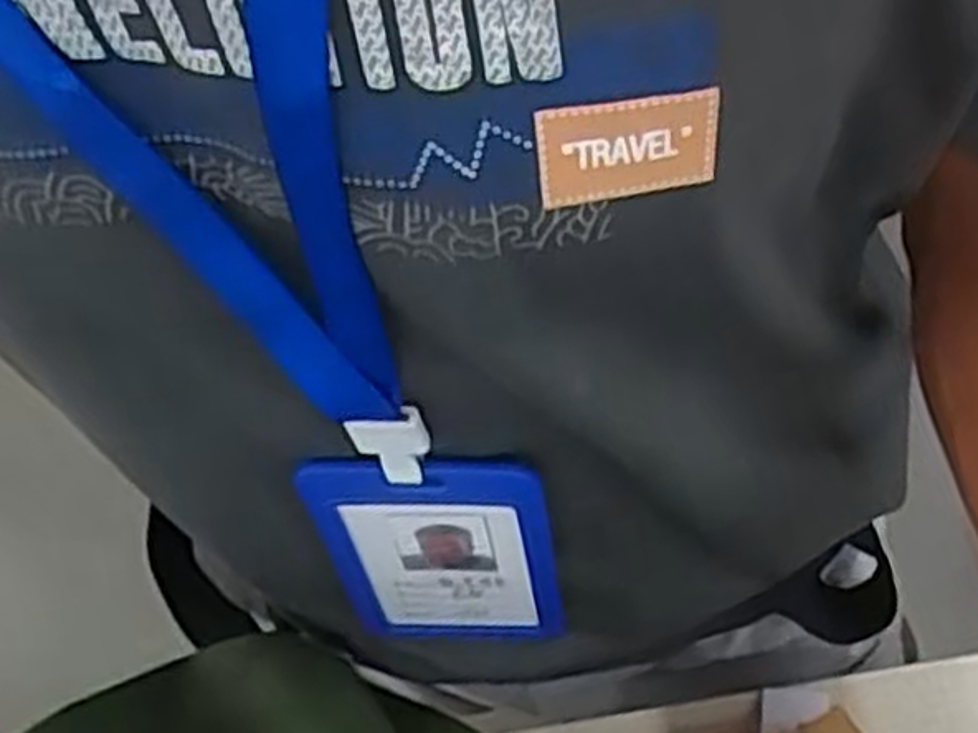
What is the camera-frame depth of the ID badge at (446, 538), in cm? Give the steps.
Edge pixels: (310, 518), (549, 521)
Actual span parallel to the image plane ≈ 7.4 cm
Span in the image = √((549 − 310)² + (521 − 518)²) = 239 px
Focal length ≈ 1150 px
Distance from the camera = focal length × actual span / span in the image = 1150 × 7.4 / 239 = 35.6 cm
